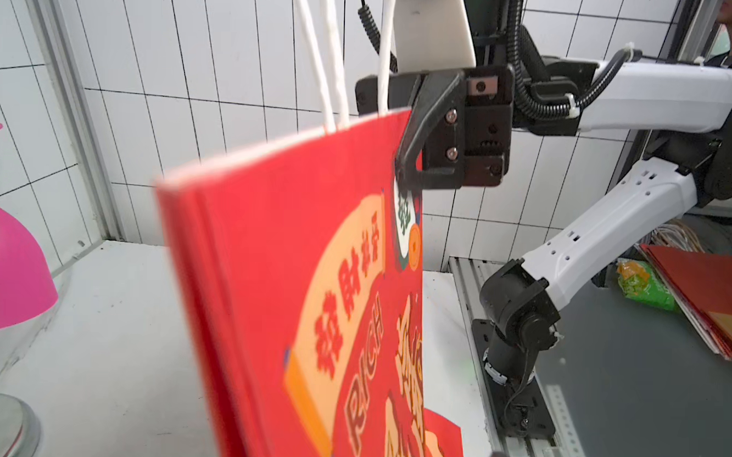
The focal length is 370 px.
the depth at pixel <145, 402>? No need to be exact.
17 in
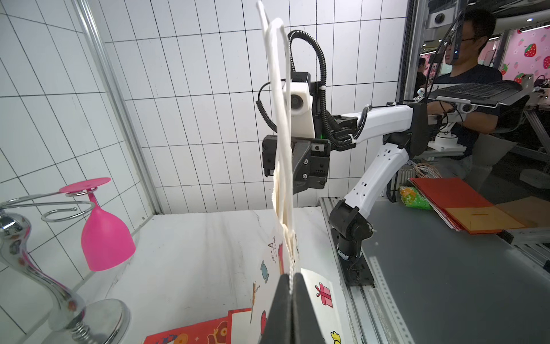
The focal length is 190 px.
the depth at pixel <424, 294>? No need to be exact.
16 in
